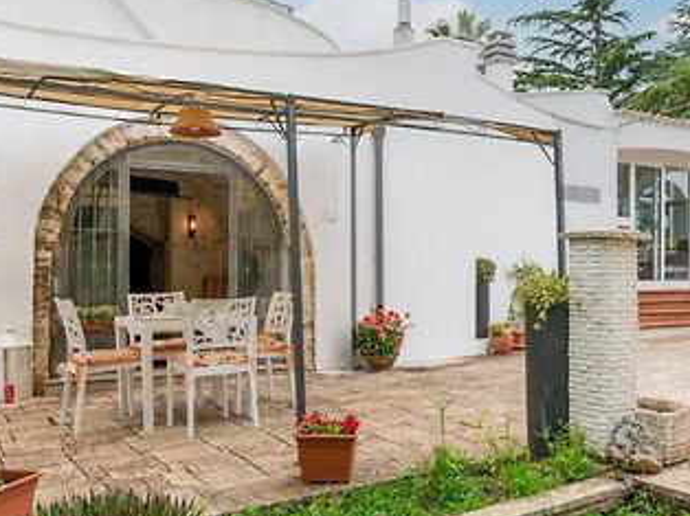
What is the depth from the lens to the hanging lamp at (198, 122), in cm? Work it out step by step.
Edge pixels: (170, 128), (220, 129)
Physical span across the view ≈ 35.3 cm
Span in pixels = √((220 − 170)² + (129 − 128)²) = 50 px
Focal length ≈ 730 px
Depth = focal length × physical span ÷ span in pixels = 730 × 35.3 ÷ 50 = 515.4 cm
